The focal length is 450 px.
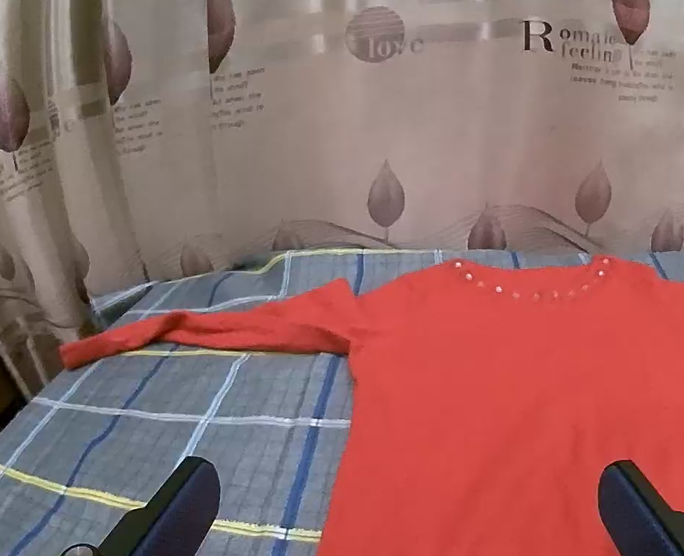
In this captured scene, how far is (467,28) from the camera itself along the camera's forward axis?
1.615ft

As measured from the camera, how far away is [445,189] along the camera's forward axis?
1.962 feet

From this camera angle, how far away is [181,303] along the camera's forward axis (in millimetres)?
611

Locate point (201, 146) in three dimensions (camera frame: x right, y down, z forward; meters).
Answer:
(-0.202, -0.188, 0.605)

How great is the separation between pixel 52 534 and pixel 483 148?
62.0 cm

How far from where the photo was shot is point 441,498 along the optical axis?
0.25 m

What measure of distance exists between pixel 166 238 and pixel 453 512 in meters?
0.60

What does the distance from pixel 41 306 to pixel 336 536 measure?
73.7cm

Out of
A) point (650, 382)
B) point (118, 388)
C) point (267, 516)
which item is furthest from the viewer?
point (118, 388)

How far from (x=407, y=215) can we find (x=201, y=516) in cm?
56.7

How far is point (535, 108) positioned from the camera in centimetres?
50.4

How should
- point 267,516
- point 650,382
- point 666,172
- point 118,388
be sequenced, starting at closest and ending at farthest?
point 267,516, point 650,382, point 118,388, point 666,172

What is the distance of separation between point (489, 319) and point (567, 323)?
0.08m

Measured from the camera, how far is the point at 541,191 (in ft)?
1.82

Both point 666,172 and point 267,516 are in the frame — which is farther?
point 666,172

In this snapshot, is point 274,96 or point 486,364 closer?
point 486,364

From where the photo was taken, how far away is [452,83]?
529 millimetres

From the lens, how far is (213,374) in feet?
1.44

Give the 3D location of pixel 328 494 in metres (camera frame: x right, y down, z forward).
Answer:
(-0.012, 0.141, 0.273)

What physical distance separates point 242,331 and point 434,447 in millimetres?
266

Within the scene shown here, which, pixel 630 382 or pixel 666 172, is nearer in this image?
pixel 630 382

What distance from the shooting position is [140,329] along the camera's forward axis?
51.6 centimetres

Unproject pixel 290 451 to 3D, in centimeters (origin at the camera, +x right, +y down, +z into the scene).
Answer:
(-4.1, 12.8, 31.9)
